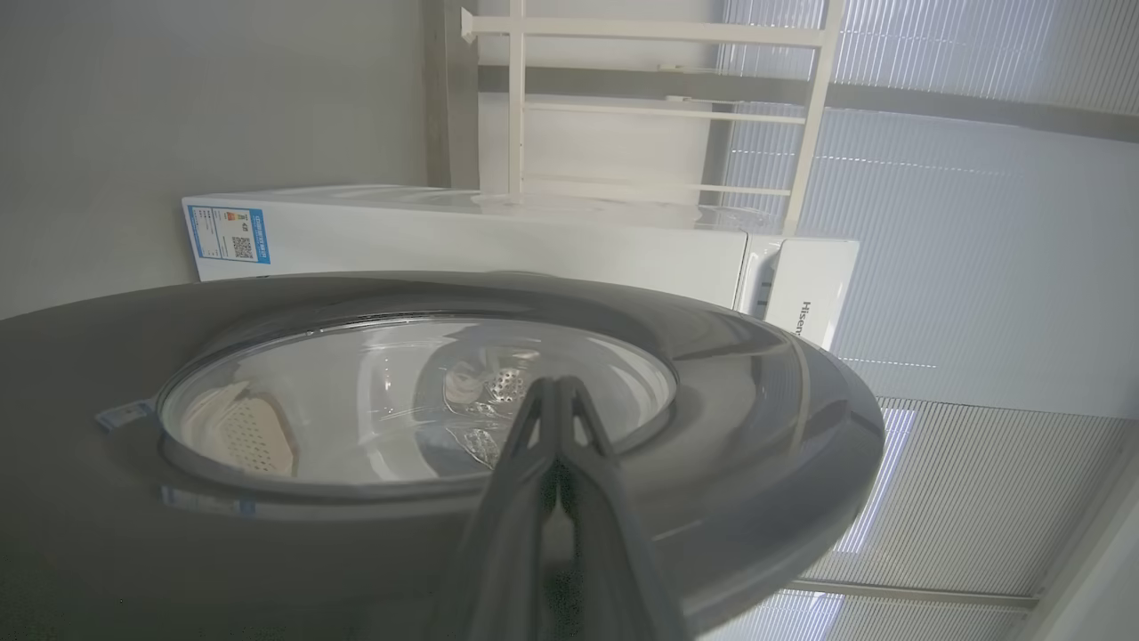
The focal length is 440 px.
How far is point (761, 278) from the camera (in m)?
0.455
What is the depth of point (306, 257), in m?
0.524
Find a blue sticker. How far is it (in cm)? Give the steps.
Position in the image: (227, 228)
Edge pixels: (226, 259), (230, 207)
Size in pixels = √((230 − 226)² + (259 − 207)²) = 52 px
True size ≈ 6.6 cm
Depth = focal length × true size ÷ size in pixels = 440 × 6.6 ÷ 52 = 55.8 cm
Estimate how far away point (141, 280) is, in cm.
46.3
